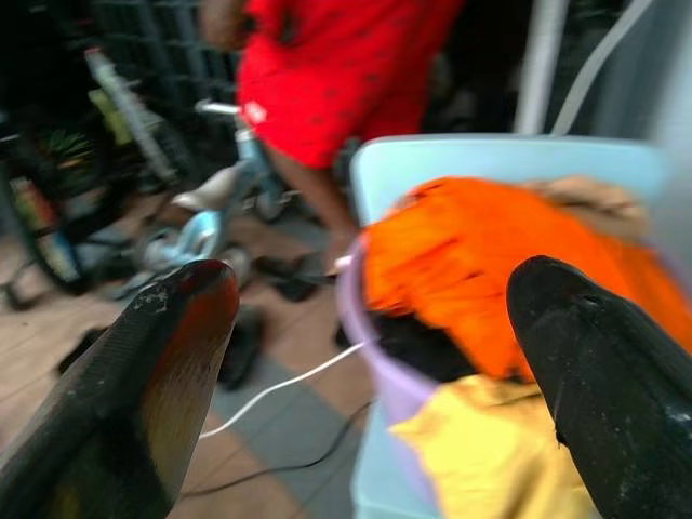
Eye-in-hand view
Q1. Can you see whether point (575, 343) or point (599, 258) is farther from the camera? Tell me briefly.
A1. Looks like point (599, 258).

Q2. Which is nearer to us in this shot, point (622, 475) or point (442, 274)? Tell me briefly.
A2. Point (622, 475).

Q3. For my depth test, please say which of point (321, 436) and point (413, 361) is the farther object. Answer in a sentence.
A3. Point (321, 436) is more distant.

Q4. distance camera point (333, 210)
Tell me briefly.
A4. Close to 104.2 centimetres.

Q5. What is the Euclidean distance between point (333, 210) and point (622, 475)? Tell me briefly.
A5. Around 99.2 centimetres.

